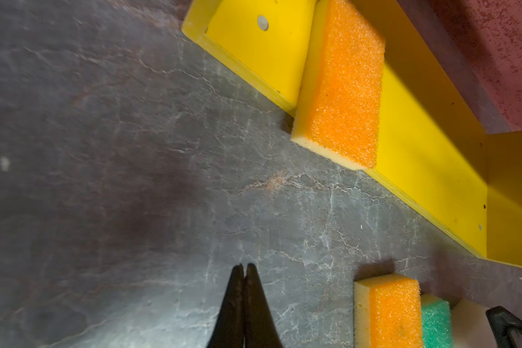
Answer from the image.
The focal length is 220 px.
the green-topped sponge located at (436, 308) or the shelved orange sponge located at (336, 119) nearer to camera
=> The shelved orange sponge
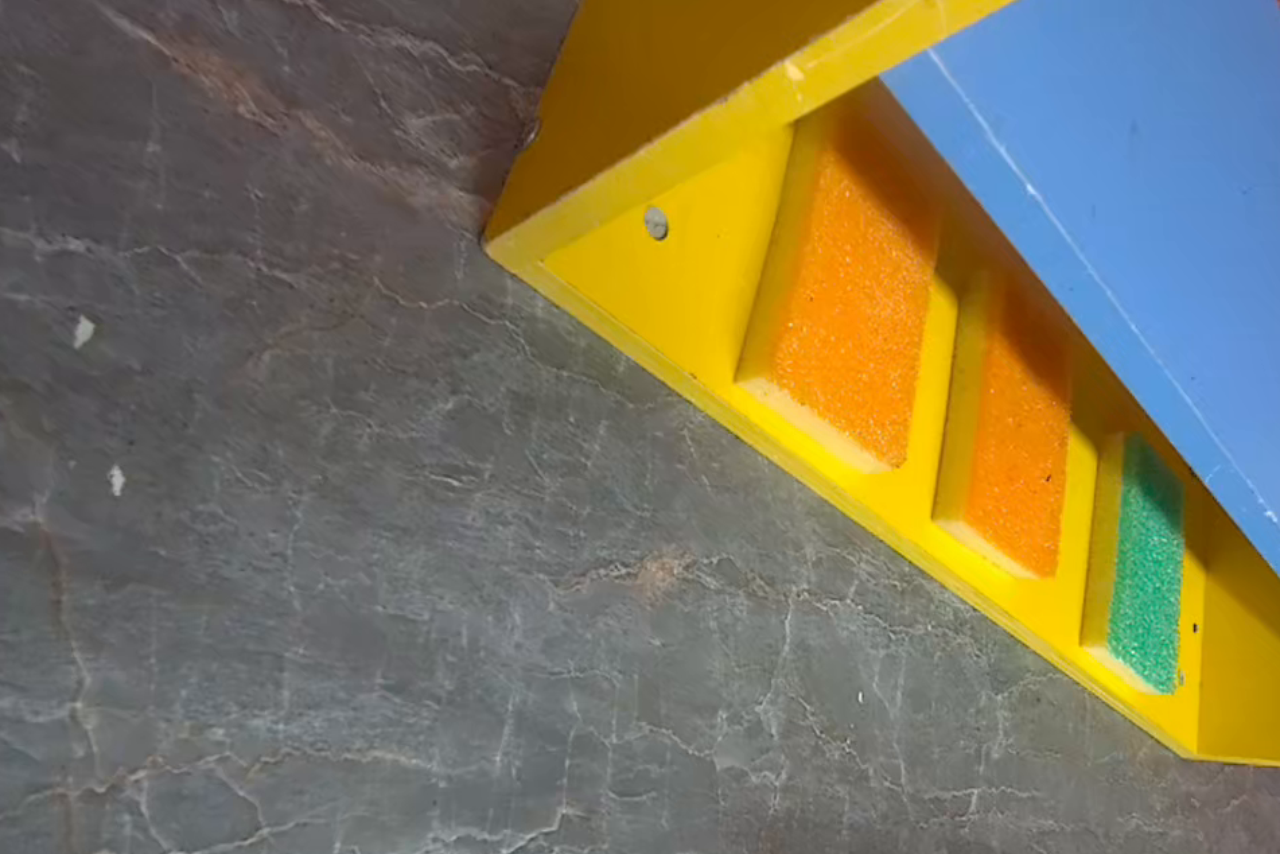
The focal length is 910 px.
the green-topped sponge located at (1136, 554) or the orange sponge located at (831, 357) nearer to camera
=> The orange sponge
